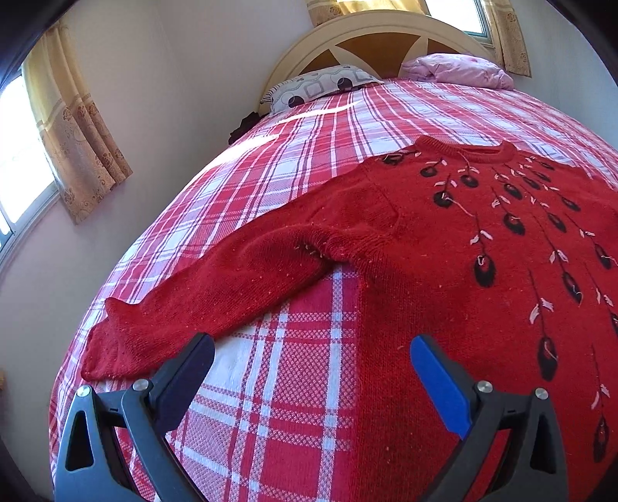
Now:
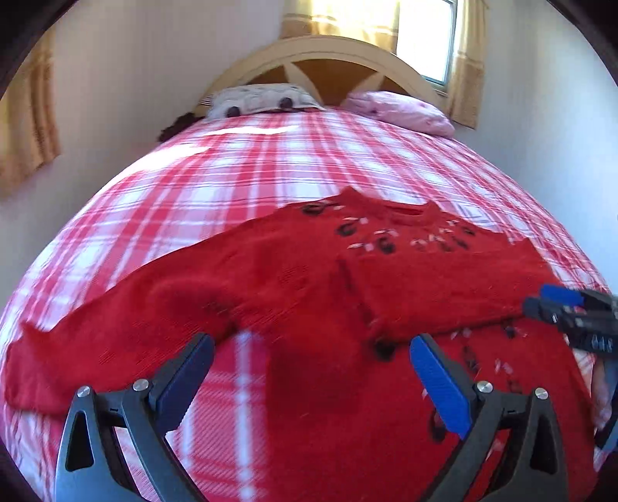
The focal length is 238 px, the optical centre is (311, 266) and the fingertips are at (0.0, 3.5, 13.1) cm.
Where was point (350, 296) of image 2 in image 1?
[443, 226]
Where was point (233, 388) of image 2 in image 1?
[326, 327]
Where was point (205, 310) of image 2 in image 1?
[298, 255]
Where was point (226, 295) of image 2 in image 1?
[319, 239]
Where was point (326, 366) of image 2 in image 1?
[424, 293]
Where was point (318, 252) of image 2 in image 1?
[404, 192]
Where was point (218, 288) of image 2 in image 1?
[310, 234]
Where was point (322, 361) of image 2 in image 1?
[419, 288]
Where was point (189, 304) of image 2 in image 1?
[282, 253]
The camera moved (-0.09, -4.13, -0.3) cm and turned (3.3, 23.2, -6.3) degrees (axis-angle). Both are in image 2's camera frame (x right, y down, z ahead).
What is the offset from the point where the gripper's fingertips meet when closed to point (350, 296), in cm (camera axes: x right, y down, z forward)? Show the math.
In image 1: (443, 226)
Lens distortion: too large to triangulate
Depth by eye ≈ 20.7 cm
Right of the camera = (x - centre x) * depth / focal length = (350 - 311) * 20.7 / 238 = 3.4 cm
Down from the camera = (y - centre y) * depth / focal length = (296 - 266) * 20.7 / 238 = 2.6 cm
Offset = (right, down, depth) - fingertips = (3.4, 2.6, 20.7) - (0.0, 3.5, 13.1) = (3.4, -0.9, 7.6) cm
Is that point where the fingertips would close? no
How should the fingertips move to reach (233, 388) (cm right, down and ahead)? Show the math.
In image 1: (326, 327)
Lens distortion: too large to triangulate
Depth by eye ≈ 14.9 cm
Right of the camera ≈ -5.6 cm
Down from the camera ≈ 8.9 cm
Offset = (right, down, depth) - fingertips = (-5.6, 8.9, 14.9) - (0.0, 3.5, 13.1) = (-5.6, 5.4, 1.8) cm
Is that point where the fingertips would close? no
